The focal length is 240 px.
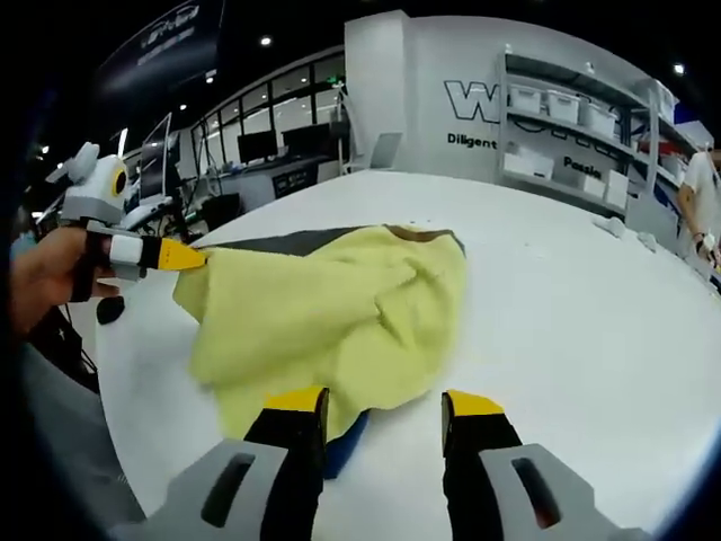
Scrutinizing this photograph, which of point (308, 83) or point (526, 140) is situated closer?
point (526, 140)

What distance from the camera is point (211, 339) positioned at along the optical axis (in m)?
0.160

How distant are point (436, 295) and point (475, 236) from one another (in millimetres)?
228

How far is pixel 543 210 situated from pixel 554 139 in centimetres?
201.7

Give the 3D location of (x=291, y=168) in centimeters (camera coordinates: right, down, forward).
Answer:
(-78.7, -108.1, 198.1)

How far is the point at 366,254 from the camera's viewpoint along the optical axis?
0.342m

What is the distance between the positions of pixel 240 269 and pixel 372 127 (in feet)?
8.296

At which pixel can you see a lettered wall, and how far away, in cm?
[451,90], 178.2 cm

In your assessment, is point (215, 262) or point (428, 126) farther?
point (428, 126)

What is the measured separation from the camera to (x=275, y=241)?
0.416 meters

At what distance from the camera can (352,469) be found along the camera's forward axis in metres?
0.123

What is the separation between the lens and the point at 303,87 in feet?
9.080

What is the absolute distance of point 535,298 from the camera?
256 mm

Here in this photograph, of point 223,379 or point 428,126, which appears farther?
point 428,126

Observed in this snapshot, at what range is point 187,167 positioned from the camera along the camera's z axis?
425.1 cm

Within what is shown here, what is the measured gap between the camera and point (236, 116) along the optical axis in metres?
3.590

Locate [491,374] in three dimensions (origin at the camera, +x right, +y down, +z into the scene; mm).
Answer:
(102, 81, 179)

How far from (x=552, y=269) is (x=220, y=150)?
6499mm
